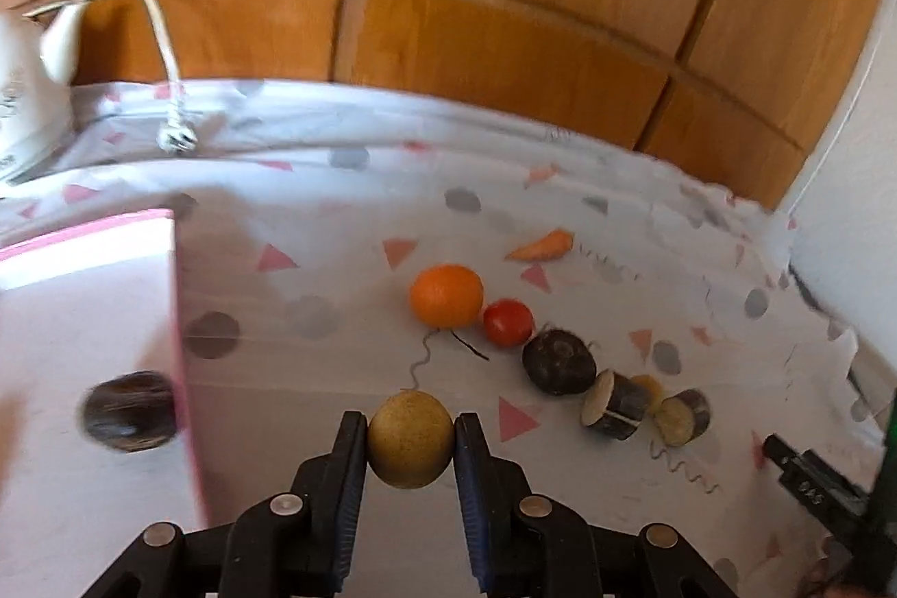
Which way in the image, up or down, should the robot move the yellow fruit at column 412, row 439 to put it at the carrot?
Up.
With the camera as the reference point, is the carrot farther or closer than the yellow fruit at column 412, row 439?
Farther.
Would a person carrying the cloth at column 343, row 275 over to the dark fruit at column 127, row 411 have to move it toward the right or the left side of the photo?
Left.
Please state how far the yellow fruit at column 412, row 439 has to travel left/right, up/down and forward/back, in directions relative to the camera, to get to the cloth at column 343, row 275. A rough figure will do.
4 cm left, 6 cm up, 15 cm forward.
Judging by depth from the camera, is the tomato at column 509, row 321 farther or closer than the yellow fruit at column 412, row 439?
Farther.
Is the tomato at column 509, row 321 narrow enough for a 6 cm grip?
Yep.
